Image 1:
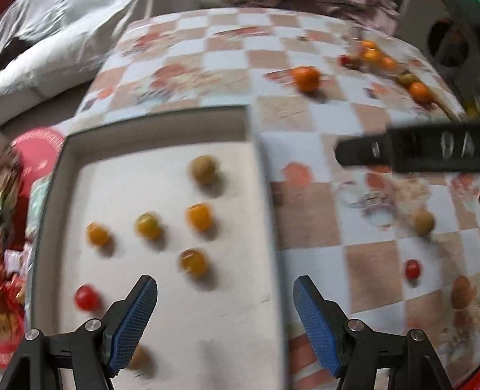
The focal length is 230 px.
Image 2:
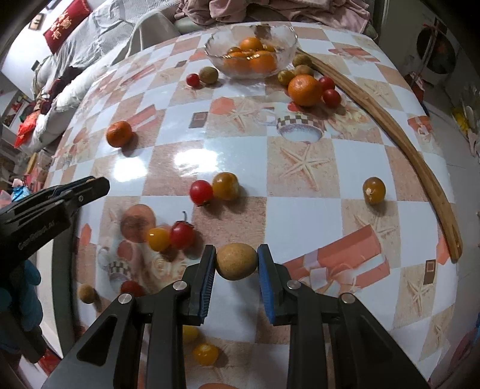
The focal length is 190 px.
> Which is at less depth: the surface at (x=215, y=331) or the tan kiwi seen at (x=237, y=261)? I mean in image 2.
tan kiwi seen at (x=237, y=261)
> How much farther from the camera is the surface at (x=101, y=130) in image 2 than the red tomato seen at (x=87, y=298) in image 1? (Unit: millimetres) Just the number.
107
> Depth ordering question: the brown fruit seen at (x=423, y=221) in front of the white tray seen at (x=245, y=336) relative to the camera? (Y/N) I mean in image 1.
N
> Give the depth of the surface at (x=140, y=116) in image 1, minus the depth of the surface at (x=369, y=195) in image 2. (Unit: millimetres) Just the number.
87
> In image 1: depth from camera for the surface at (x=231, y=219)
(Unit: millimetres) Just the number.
194
